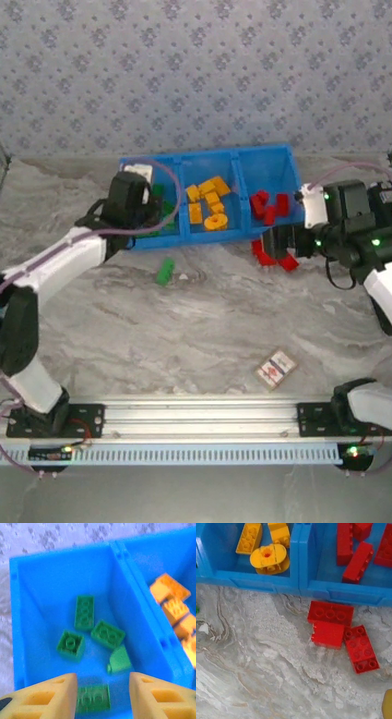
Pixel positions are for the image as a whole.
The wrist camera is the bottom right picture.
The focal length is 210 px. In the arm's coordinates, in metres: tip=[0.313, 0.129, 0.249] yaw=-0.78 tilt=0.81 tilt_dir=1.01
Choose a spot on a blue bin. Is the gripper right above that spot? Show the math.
Blue bin: at (255, 580)
Spot straight below the gripper: (315, 697)
Error right in the image ~ -0.073 m
Error up in the image ~ 0.169 m
Image right, in the arm's axes = (cos(yaw), sin(yaw)) = (cos(-0.78), sin(-0.78)) = (0.711, -0.703)
Image up, in the arm's axes = (-sin(yaw), cos(yaw)) = (0.703, 0.711)
Move = error right * image right + error up * image up = -0.073 * (0.711, -0.703) + 0.169 * (0.703, 0.711) = (0.067, 0.171) m
Target = tip + move = (0.313, 0.129) + (0.067, 0.171) = (0.380, 0.300) m
Distance to move = sqrt(0.067**2 + 0.171**2) = 0.184 m
Lined up (within 0.02 m)? 0.184 >= 0.02, so no
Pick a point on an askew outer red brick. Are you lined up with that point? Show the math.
Askew outer red brick: at (361, 649)
Spot straight below the gripper: (315, 697)
Error right in the image ~ 0.070 m
Error up in the image ~ 0.062 m
Image right, in the arm's axes = (cos(yaw), sin(yaw)) = (cos(-0.78), sin(-0.78)) = (0.711, -0.703)
Image up, in the arm's axes = (-sin(yaw), cos(yaw)) = (0.703, 0.711)
Move = error right * image right + error up * image up = 0.070 * (0.711, -0.703) + 0.062 * (0.703, 0.711) = (0.093, -0.005) m
Target = tip + move = (0.313, 0.129) + (0.093, -0.005) = (0.406, 0.124) m
Distance to move = sqrt(0.093**2 + (-0.005)**2) = 0.093 m
Lined up (within 0.02 m)? 0.093 >= 0.02, so no
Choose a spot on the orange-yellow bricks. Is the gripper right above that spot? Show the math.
Orange-yellow bricks: at (250, 536)
Spot straight below the gripper: (315, 697)
Error right in the image ~ -0.094 m
Error up in the image ~ 0.278 m
Image right, in the arm's axes = (cos(yaw), sin(yaw)) = (cos(-0.78), sin(-0.78)) = (0.711, -0.703)
Image up, in the arm's axes = (-sin(yaw), cos(yaw)) = (0.703, 0.711)
Move = error right * image right + error up * image up = -0.094 * (0.711, -0.703) + 0.278 * (0.703, 0.711) = (0.129, 0.264) m
Target = tip + move = (0.313, 0.129) + (0.129, 0.264) = (0.442, 0.393) m
Distance to move = sqrt(0.129**2 + 0.264**2) = 0.294 m
Lined up (within 0.02 m)? 0.294 >= 0.02, so no
